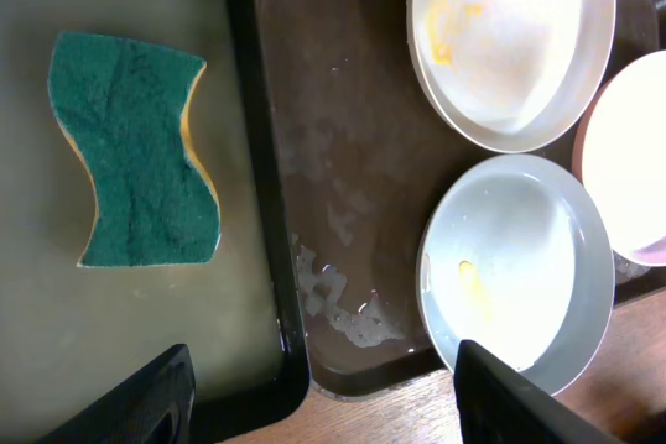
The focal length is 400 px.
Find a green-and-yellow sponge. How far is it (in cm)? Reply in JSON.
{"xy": [120, 79], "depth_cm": 19.8}
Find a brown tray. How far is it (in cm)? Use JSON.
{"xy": [373, 157], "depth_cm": 28.1}
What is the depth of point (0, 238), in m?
0.208
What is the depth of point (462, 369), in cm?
9.0
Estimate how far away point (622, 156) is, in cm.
36.0
